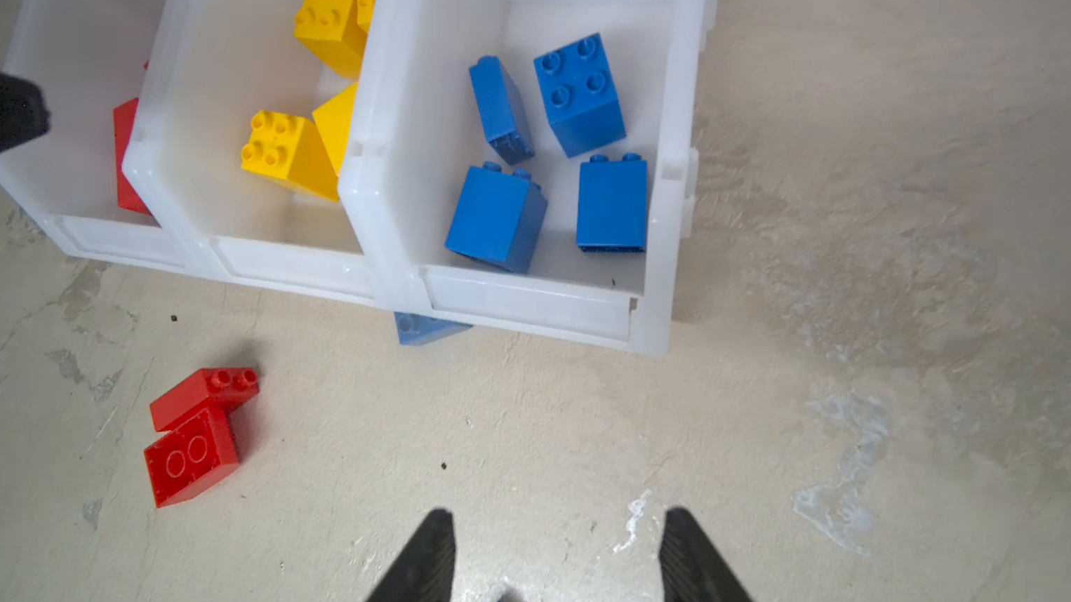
(1) Along the camera's axes, how far is it from the blue lego brick seen at (573, 72) to the blue wedged brick seen at (610, 210) in each of left/right, up/down and forward/back? A rough figure will do.
Solution: right: 1 inch, down: 2 inches and forward: 0 inches
(2) Quick one: the blue lego brick seen at (573, 72) wider than 1.9 inches? Reply YES or NO.
Solution: NO
